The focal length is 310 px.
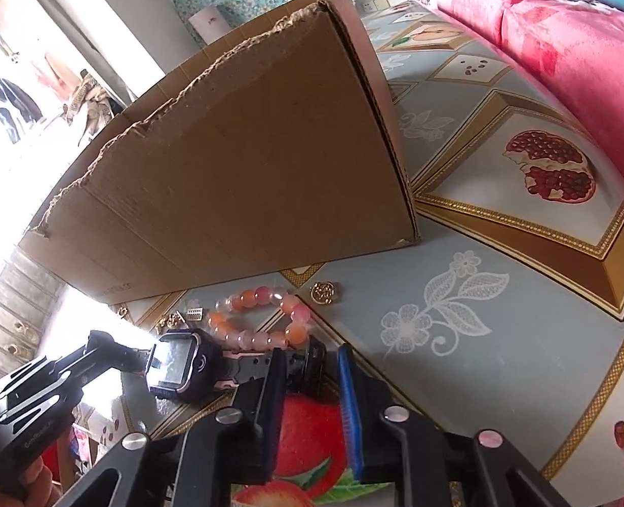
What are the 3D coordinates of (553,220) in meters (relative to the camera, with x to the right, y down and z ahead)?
(0.111, -0.018, 0.112)

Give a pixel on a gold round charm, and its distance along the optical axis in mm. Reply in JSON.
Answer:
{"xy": [325, 294], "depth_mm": 151}

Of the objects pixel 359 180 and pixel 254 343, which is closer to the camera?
pixel 359 180

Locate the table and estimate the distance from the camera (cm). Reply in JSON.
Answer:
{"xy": [515, 271], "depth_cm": 11.1}

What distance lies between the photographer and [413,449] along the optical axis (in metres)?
0.06

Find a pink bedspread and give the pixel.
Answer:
(617, 99)

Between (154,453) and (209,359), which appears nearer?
(154,453)

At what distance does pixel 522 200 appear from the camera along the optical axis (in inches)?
4.97

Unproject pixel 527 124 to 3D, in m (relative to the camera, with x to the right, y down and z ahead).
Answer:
(0.134, -0.085, 0.150)

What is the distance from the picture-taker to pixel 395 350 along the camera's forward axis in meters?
0.12

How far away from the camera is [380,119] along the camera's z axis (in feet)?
0.32

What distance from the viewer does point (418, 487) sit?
46 mm

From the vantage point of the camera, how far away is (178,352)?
0.505 feet

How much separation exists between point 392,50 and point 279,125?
1.042 ft

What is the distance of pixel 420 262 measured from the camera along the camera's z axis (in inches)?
5.47

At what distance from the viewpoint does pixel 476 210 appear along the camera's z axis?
0.454 ft

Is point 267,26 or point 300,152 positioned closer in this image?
point 300,152

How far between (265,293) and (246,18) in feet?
7.33

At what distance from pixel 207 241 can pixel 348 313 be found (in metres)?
0.08

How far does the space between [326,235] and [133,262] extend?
13.1 centimetres

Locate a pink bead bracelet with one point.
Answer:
[262,319]
